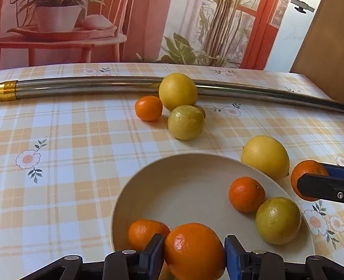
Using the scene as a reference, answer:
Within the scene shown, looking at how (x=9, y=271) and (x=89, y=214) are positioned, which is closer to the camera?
(x=9, y=271)

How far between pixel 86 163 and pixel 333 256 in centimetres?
30.8

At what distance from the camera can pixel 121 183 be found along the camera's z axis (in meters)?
0.276

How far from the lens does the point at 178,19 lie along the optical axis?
2.487 feet

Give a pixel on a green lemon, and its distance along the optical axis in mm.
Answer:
(186, 122), 330 mm

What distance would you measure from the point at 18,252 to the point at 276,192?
10.73 inches

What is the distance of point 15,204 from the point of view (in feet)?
0.742

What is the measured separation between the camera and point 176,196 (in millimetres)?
266

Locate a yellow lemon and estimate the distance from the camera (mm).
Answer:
(265, 156), 290 mm

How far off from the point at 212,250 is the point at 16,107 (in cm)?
35.4

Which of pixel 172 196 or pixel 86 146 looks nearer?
pixel 172 196

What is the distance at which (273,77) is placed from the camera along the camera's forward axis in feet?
2.091

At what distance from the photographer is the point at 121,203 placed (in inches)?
8.78

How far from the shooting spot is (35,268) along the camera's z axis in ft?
0.600

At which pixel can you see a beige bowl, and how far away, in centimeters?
(184, 167), 28.3 centimeters

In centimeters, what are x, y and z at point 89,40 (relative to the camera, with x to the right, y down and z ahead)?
(-25.3, -31.0, 73.8)

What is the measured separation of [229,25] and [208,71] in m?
0.332

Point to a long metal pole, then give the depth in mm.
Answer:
(75, 84), 379 mm

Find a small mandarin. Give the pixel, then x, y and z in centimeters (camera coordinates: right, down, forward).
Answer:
[148, 108], at (-3.2, -4.3, 35.3)

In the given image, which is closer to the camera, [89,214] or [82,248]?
[82,248]

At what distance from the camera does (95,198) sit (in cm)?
25.3

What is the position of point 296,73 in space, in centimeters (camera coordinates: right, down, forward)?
(39.4, -22.7, 76.1)

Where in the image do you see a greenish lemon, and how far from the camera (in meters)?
(278, 220), 0.221 meters
